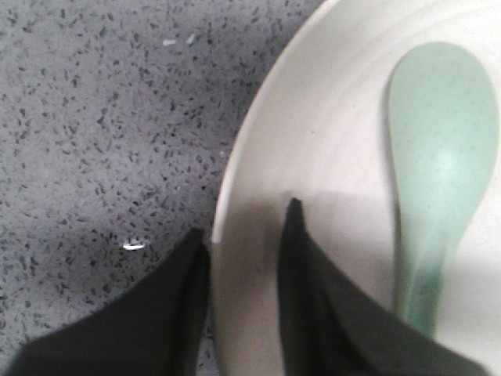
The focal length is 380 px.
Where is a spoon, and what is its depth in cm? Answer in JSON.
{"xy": [444, 115], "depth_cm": 13.1}
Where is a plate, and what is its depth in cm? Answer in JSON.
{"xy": [311, 142], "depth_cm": 13.3}
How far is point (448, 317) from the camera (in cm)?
13.5
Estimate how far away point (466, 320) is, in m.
0.135
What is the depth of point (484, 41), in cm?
13.3
